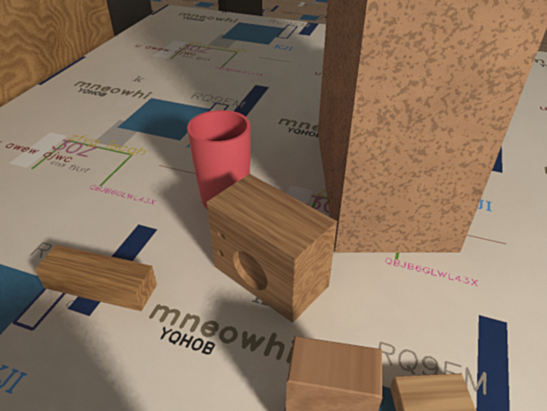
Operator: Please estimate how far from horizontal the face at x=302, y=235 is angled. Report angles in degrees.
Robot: 0°.
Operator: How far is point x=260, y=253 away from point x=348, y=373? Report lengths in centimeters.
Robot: 10 cm.
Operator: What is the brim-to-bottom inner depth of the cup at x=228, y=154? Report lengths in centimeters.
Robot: 7 cm.
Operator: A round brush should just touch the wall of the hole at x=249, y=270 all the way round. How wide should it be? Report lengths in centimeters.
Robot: 3 cm.
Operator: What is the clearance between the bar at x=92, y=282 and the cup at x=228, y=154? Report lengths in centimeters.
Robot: 8 cm.
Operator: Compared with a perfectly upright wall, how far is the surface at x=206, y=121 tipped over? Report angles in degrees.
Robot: 1°.
